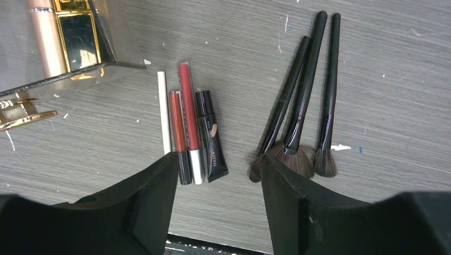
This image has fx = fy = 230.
Looking at a transparency of this image from its reverse side, is the rose-gold tube to the left or right?
Answer:
right
If the gripper sweeps from the far right of the camera view to the far left, does it pass the rose-gold tube before or after passing its current position?
Answer:
after
